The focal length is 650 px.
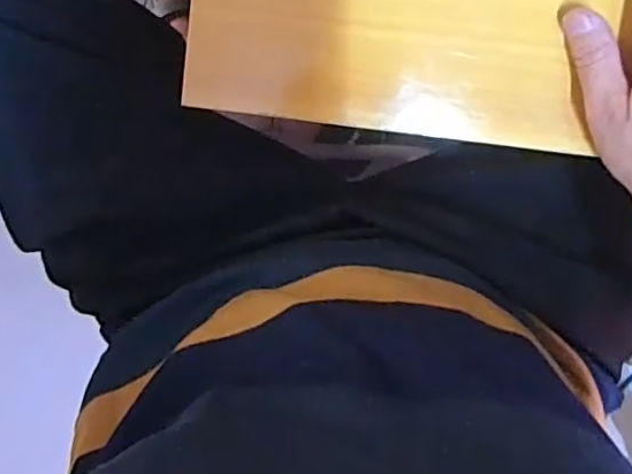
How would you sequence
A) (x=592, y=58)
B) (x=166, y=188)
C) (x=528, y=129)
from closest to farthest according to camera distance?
(x=592, y=58)
(x=528, y=129)
(x=166, y=188)

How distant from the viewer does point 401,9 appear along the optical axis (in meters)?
0.373

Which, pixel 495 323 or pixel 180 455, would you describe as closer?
pixel 180 455

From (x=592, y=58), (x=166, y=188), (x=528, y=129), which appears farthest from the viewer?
(x=166, y=188)

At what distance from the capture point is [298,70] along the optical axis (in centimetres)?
37.6

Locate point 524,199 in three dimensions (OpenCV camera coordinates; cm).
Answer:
(15.2, -3.1, 48.2)

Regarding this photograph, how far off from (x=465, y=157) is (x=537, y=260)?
0.302 feet

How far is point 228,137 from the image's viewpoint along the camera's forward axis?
1.456ft

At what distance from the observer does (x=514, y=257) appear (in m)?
0.494

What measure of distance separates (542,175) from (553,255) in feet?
0.195

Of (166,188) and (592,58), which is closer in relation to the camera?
(592,58)

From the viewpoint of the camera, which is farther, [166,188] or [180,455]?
[166,188]

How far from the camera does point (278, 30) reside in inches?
14.32

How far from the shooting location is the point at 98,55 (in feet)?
1.317

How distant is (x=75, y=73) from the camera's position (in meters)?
0.399

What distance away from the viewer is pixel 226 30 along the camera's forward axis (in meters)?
0.357

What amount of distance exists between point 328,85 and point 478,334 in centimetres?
16.8

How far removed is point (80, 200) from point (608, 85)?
33.4cm

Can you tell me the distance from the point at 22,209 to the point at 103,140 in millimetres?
92

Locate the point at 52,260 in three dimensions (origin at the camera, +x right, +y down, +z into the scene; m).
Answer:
(-0.197, 0.014, 0.488)

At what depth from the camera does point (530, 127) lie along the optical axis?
0.394 meters

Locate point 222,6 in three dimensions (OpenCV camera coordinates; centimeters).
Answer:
(-5.4, -13.3, 35.3)

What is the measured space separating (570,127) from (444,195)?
0.120 metres
